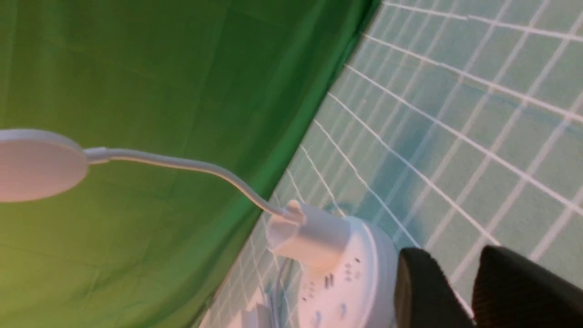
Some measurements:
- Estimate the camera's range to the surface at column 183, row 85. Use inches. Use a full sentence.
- By my estimate, the surface at column 183, row 85 is 23.9 inches from the camera.
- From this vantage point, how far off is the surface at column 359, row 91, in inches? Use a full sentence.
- Measured from the camera, the surface at column 359, row 91 is 21.8 inches away.
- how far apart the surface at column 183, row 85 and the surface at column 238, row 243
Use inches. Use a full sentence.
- Measured in 3D, the distance from the surface at column 183, row 85 to the surface at column 238, row 243 is 11.2 inches.
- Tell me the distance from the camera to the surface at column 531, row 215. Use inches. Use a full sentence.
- The photo places the surface at column 531, row 215 at a depth of 10.7 inches.
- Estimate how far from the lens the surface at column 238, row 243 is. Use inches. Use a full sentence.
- In this image, the depth of the surface at column 238, row 243 is roughly 28.6 inches.
